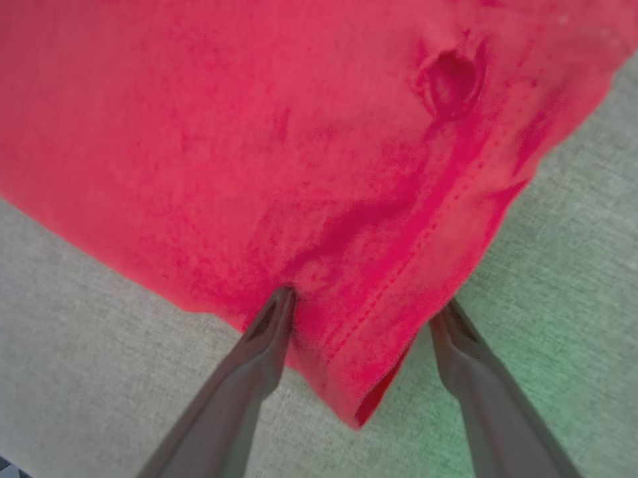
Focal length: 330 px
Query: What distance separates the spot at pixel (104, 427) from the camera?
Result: It's 13.5 centimetres away.
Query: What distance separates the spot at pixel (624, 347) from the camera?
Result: It's 8.2 centimetres away.
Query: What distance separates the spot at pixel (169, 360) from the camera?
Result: It's 11.7 centimetres away.
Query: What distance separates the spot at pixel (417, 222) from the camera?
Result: It's 8.4 centimetres away.
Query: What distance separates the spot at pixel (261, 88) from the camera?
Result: It's 9.0 centimetres away.
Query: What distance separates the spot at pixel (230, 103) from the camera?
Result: It's 9.3 centimetres away.
